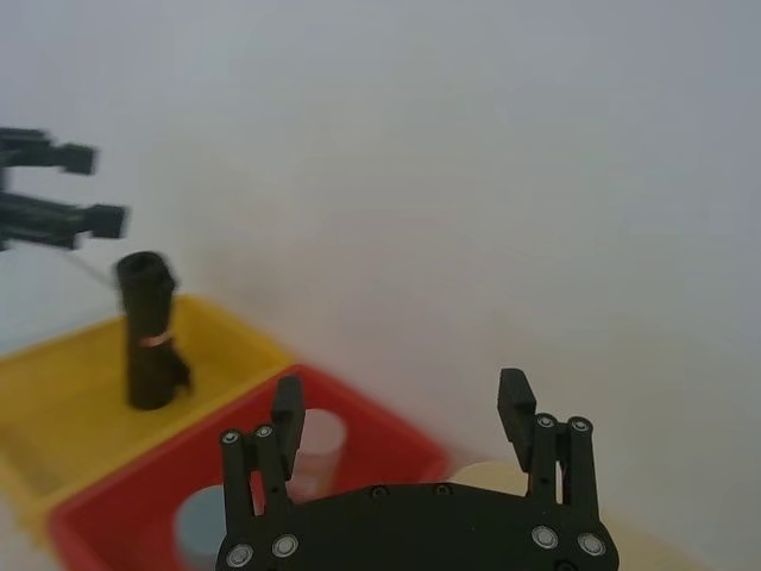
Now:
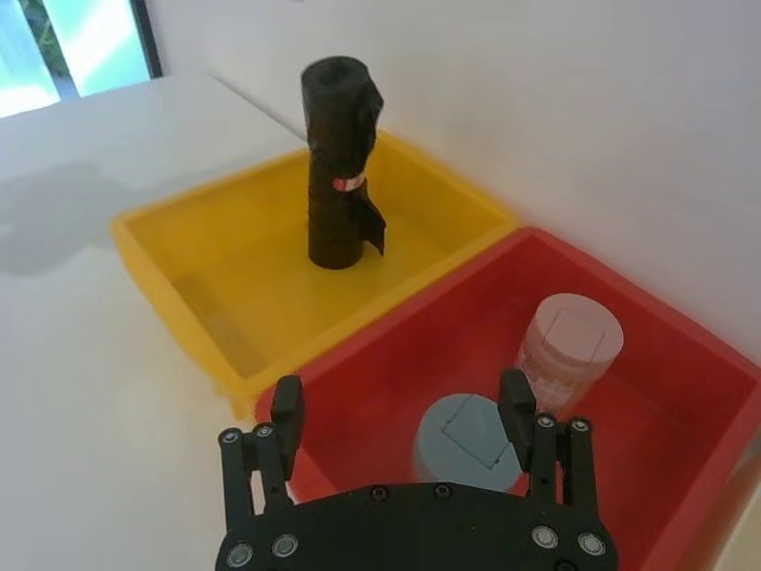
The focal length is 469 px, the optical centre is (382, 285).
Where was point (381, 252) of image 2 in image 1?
[189, 393]
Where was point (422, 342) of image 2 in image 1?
[210, 458]
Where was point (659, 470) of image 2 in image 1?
hidden
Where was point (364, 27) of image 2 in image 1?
[179, 224]
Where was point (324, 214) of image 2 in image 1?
[135, 365]
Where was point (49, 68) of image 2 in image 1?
out of view
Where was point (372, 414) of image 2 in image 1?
[165, 525]
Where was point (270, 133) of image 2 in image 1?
[102, 300]
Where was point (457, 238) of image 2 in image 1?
[252, 377]
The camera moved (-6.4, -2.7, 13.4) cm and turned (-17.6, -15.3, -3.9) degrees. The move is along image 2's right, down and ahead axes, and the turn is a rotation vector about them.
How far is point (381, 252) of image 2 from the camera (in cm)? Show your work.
Same point in image 1: (189, 393)
Lens distortion: small
Corrected for the turn = (189, 393) rotated by (17.6, 15.3, 3.9) degrees = (325, 236)
Parallax in x = 325 - 381 = -56 px
Pixels from centre = 325 - 382 = -57 px
Depth = (focal length * move right - pixels from centre * move ahead) / parallax = (469 * (-6.4) - (-57) * 13.4) / (-56) = (-3001.6 - (-763.8)) / (-56) = -2237.8 / (-56) = 40.0 cm
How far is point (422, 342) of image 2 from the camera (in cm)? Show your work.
Same point in image 1: (210, 458)
Lens distortion: small
Corrected for the turn = (210, 458) rotated by (17.6, 15.3, 3.9) degrees = (343, 294)
Parallax in x = 343 - 422 = -79 px
Pixels from centre = 343 - 382 = -39 px
Depth = (focal length * move right - pixels from centre * move ahead) / parallax = (469 * (-6.4) - (-39) * 13.4) / (-79) = (-3001.6 - (-522.6)) / (-79) = -2479 / (-79) = 31.4 cm
